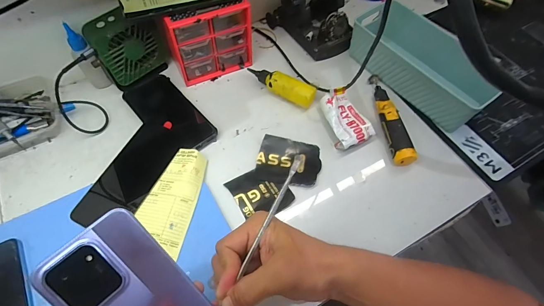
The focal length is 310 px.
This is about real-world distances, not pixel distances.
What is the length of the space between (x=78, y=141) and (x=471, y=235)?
4.426 feet

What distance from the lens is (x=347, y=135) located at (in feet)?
1.507

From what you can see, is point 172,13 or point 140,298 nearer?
point 140,298

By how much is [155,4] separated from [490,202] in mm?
1444

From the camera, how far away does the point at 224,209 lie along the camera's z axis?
0.416 metres

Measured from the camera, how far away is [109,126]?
478mm

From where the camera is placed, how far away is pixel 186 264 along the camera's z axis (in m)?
0.371

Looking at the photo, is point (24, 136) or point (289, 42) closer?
point (24, 136)

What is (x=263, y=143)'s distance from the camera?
47.2 centimetres

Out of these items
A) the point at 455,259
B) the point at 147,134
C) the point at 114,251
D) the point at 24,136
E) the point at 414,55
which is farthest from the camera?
the point at 455,259

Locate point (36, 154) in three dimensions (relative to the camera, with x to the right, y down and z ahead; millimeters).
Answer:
(-346, 2, 455)

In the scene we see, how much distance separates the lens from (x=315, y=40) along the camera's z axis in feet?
1.899

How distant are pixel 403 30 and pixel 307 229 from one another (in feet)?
1.349

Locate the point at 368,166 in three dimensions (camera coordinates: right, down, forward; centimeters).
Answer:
(14.3, 2.0, 46.0)

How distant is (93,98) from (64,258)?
1.144ft

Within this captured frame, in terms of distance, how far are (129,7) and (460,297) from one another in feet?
1.755

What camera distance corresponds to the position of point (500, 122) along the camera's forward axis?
511 millimetres

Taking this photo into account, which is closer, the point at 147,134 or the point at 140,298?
the point at 140,298

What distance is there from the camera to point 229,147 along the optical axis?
0.472 meters

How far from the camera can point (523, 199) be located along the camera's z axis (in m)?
1.299

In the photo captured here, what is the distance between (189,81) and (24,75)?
0.248 meters

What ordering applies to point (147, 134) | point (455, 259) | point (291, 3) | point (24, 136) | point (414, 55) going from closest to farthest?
point (24, 136) → point (291, 3) → point (414, 55) → point (147, 134) → point (455, 259)

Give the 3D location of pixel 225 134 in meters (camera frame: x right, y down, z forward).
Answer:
(-0.072, -0.029, 0.481)
